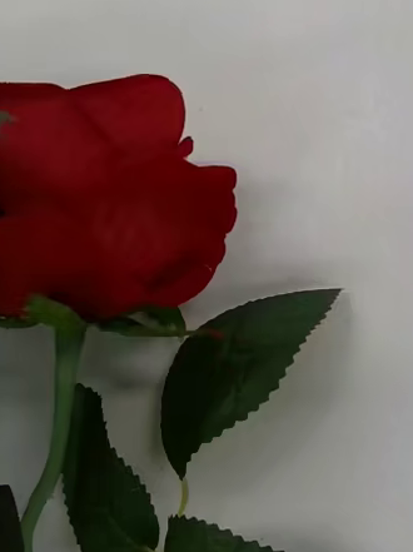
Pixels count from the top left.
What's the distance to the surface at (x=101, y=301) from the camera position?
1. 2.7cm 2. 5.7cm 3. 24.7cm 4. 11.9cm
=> 4
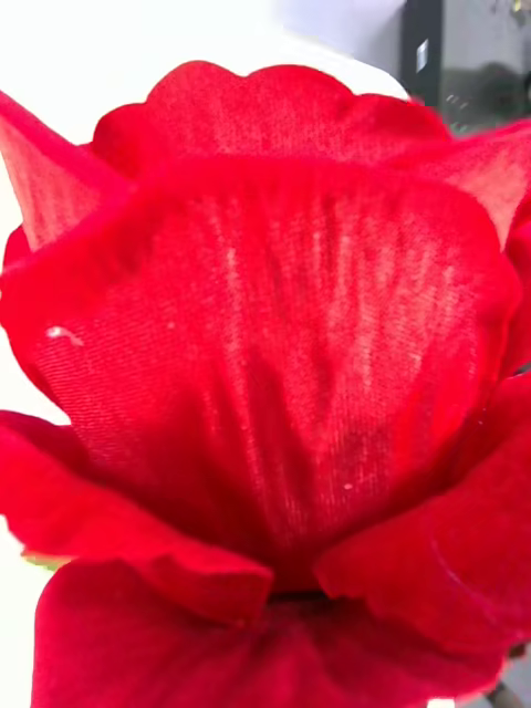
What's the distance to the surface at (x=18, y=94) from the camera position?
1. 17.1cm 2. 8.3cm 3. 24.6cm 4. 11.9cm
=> 3
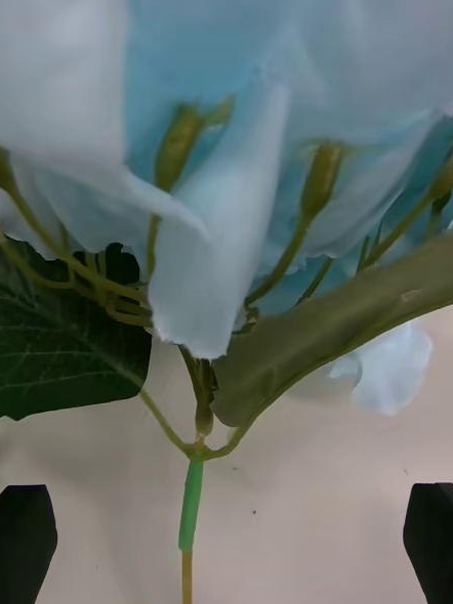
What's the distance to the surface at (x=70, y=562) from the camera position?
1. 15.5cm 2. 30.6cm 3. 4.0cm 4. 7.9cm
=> 1
